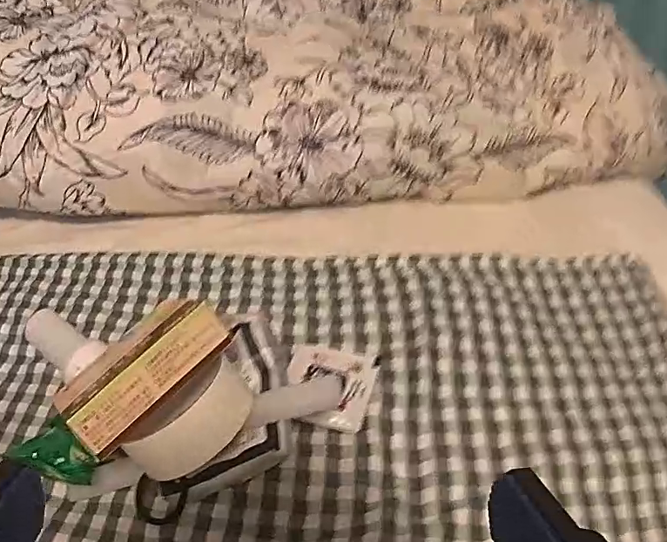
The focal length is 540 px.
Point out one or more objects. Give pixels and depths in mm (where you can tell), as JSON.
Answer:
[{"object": "small card", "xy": [355, 402]}, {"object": "tape roll", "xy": [192, 425], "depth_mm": 260}]

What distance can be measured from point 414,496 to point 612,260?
303 mm

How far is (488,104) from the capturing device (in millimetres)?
550

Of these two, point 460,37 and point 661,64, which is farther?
point 661,64

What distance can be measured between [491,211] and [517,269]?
0.393 ft

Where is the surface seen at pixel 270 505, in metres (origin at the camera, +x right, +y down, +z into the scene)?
(-0.036, 0.140, 0.299)

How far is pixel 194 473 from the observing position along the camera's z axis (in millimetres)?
286

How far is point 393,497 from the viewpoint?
30.2 centimetres

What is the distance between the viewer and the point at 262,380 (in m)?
0.331

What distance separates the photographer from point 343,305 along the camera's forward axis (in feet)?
1.427

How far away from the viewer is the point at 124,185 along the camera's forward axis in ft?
1.666

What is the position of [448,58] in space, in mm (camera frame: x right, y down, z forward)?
(133, -239, 567)

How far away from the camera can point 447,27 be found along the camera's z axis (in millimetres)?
590

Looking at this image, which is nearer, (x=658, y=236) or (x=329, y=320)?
(x=329, y=320)

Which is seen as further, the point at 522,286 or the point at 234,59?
the point at 234,59

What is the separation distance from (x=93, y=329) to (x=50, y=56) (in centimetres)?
32.0

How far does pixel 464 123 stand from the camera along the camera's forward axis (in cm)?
53.8

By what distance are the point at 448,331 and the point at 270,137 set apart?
25.5cm
